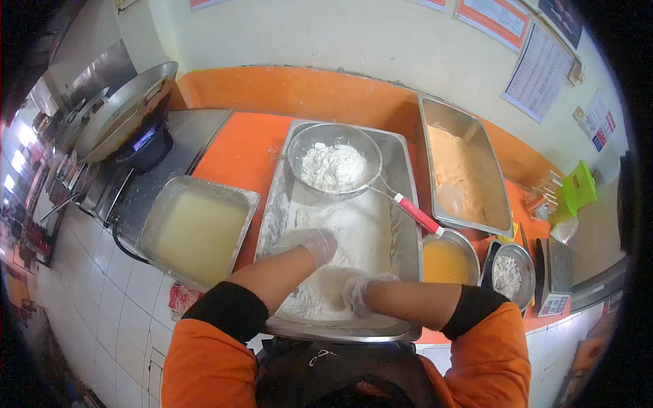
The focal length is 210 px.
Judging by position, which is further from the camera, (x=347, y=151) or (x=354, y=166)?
(x=347, y=151)

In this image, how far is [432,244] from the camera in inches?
19.45

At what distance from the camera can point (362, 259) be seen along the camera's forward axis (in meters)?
0.503

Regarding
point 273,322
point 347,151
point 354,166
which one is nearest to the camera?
point 273,322

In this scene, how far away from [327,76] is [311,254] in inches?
28.07

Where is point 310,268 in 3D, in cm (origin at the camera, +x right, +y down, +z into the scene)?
(-0.5, 11.5, 35.8)

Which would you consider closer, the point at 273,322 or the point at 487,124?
the point at 273,322

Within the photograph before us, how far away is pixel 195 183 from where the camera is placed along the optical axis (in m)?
0.505

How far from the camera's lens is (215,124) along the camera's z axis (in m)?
0.801

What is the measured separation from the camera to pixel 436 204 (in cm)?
43.7

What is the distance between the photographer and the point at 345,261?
0.504 metres

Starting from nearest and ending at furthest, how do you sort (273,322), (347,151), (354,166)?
(273,322) → (354,166) → (347,151)

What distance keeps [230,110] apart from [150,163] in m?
0.409

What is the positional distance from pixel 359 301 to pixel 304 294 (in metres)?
0.175

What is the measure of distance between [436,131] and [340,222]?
1.949 ft

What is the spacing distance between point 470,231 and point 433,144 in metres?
0.404

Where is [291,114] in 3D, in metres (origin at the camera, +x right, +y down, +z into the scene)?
(-0.110, -0.447, 0.982)

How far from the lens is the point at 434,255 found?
0.491 meters

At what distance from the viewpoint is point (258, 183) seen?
0.632m

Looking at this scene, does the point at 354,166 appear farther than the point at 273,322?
Yes

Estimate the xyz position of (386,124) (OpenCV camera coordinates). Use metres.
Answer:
(0.351, -0.374, 0.909)

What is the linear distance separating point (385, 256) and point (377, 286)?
197mm

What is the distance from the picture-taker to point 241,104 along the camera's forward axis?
3.149 feet
